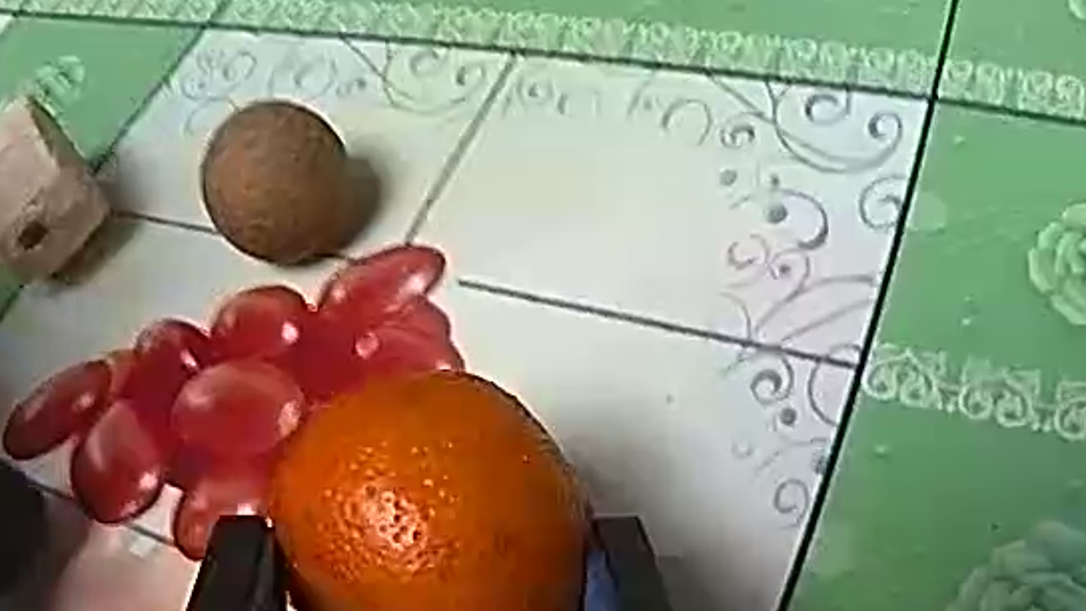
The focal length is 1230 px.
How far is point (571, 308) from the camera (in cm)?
16.5
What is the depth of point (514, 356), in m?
0.16
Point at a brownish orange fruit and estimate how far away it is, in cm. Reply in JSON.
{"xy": [422, 506], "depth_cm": 10.9}
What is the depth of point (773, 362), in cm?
14.9
